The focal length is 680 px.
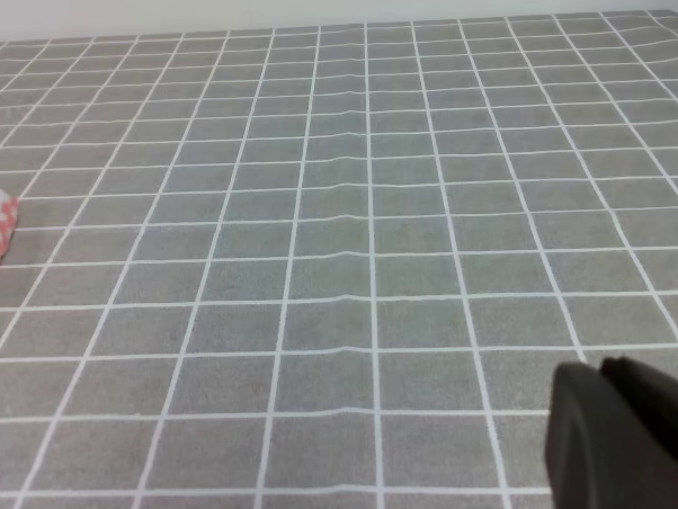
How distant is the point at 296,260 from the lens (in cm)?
39.0

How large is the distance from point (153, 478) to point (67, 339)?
0.347 ft

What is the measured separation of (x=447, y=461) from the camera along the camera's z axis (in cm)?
27.3

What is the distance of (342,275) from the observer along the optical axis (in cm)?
37.6

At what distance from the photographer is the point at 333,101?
57.0 cm

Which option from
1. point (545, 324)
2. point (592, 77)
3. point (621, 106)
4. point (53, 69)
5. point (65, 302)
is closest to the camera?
point (545, 324)

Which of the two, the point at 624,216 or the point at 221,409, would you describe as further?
the point at 624,216

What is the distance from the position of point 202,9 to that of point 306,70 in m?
0.177

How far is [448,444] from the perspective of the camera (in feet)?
0.917

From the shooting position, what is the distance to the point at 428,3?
72.3 centimetres

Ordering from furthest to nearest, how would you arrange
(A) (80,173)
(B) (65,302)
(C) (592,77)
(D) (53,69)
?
1. (D) (53,69)
2. (C) (592,77)
3. (A) (80,173)
4. (B) (65,302)

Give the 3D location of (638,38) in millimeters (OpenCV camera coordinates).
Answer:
(279, -201, 653)

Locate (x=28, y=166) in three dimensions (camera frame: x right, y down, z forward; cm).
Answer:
(-22.7, -6.4, 50.3)

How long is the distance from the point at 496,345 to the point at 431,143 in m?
0.214

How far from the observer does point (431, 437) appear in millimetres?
282

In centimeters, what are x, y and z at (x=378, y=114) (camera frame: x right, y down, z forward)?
(3.2, -11.1, 54.6)

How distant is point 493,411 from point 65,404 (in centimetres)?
19.0

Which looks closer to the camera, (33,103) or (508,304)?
(508,304)

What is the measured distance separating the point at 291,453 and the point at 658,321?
0.188m

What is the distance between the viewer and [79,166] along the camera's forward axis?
499mm

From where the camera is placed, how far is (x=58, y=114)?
0.577m

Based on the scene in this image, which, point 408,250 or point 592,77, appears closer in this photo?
point 408,250

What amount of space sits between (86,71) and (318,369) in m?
0.468
